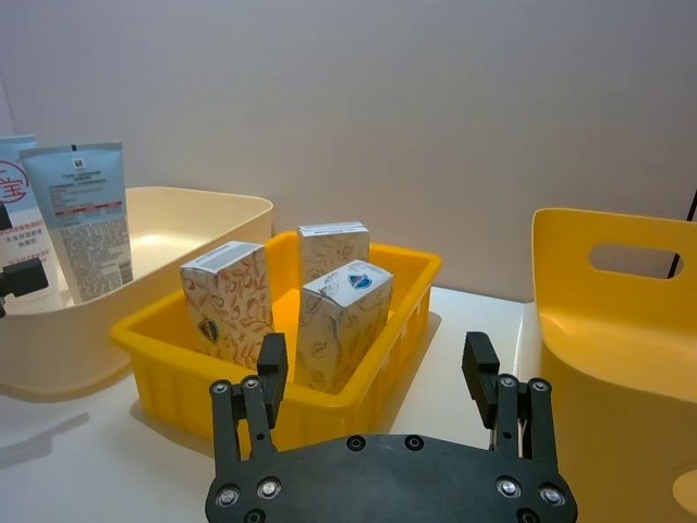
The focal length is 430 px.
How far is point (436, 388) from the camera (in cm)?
35.2
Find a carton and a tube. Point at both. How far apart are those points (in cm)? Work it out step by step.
Carton: pixel (344, 305), depth ≈ 26.1 cm
Tube: pixel (76, 180), depth ≈ 35.4 cm
Offset in the image plane ≈ 24.4 cm
Depth offset = 35.4 − 26.1 = 9.3 cm
Distance = √(offset in the image plane² + depth offset²) = √(24.4² + 9.3²) = 26.1 cm
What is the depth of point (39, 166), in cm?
33.5
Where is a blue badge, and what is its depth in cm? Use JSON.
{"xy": [359, 280], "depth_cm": 28.6}
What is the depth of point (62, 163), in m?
0.347
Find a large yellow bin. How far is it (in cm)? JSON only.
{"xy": [618, 331], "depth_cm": 43.1}
